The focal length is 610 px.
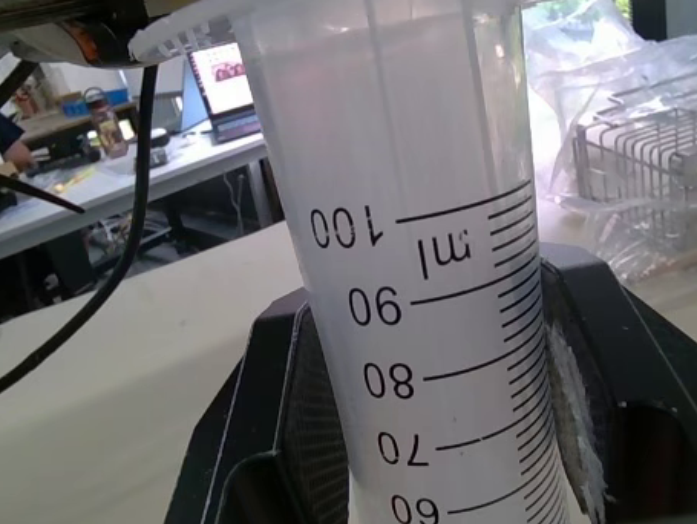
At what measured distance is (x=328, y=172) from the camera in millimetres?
71

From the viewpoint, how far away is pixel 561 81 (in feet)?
1.63

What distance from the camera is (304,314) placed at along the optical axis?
0.274 feet

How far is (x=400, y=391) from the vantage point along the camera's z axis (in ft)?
0.25

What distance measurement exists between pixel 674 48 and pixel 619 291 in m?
0.44

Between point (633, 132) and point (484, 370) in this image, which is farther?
point (633, 132)

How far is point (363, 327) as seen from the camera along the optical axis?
76 millimetres

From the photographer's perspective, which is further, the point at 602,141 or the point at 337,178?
the point at 602,141

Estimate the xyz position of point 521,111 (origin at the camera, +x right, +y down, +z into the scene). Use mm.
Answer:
(21, -18, 73)

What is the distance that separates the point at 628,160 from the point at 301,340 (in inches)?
15.19

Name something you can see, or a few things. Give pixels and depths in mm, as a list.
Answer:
- single syringe (423,307): 72 mm

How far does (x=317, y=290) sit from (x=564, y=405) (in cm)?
3.7

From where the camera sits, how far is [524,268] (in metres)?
0.08

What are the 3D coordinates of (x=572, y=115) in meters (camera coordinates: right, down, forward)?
(0.179, -0.117, 0.473)

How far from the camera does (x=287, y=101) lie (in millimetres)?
71

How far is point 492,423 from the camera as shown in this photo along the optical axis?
0.255 ft

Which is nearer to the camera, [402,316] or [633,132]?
[402,316]
